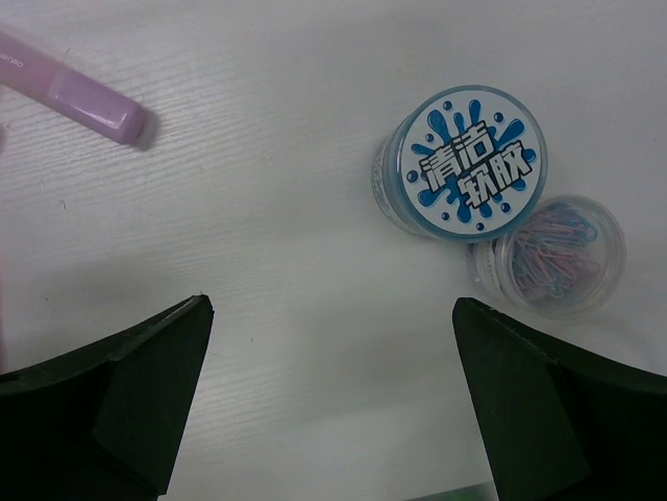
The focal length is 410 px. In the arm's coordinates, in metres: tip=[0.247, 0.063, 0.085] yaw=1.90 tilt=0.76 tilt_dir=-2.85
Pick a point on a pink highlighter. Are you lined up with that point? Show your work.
Pink highlighter: at (28, 72)
Going straight down, the gripper lands at: (327, 270)
Gap right in the image ≈ -0.153 m
Gap up in the image ≈ 0.106 m
Image right, in the arm's axes = (cos(yaw), sin(yaw)) = (cos(1.90), sin(1.90)) = (-0.323, 0.946)
Image up, in the arm's axes = (-sin(yaw), cos(yaw)) = (-0.946, -0.323)
Move = gap right × image right + gap up × image up = -0.153 × (-0.323, 0.946) + 0.106 × (-0.946, -0.323) = (-0.051, -0.179) m
Goal = tip + move = (0.247, 0.063) + (-0.051, -0.179) = (0.196, -0.116) m
Distance to move = √((-0.051)² + (-0.179)²) = 0.186 m
Lined up (within 0.02 m)? 0.186 ≥ 0.02, so no
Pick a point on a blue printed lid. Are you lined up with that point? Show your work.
Blue printed lid: at (469, 151)
Going straight down, the gripper lands at: (327, 270)
Gap right in the image ≈ 0.058 m
Gap up in the image ≈ 0.058 m
Image right, in the arm's axes = (cos(yaw), sin(yaw)) = (cos(1.90), sin(1.90)) = (-0.323, 0.946)
Image up, in the arm's axes = (-sin(yaw), cos(yaw)) = (-0.946, -0.323)
Move = gap right × image right + gap up × image up = 0.058 × (-0.323, 0.946) + 0.058 × (-0.946, -0.323) = (-0.074, 0.036) m
Goal = tip + move = (0.247, 0.063) + (-0.074, 0.036) = (0.173, 0.099) m
Distance to move = √((-0.074)² + 0.036²) = 0.082 m
Lined up (within 0.02 m)? 0.082 ≥ 0.02, so no
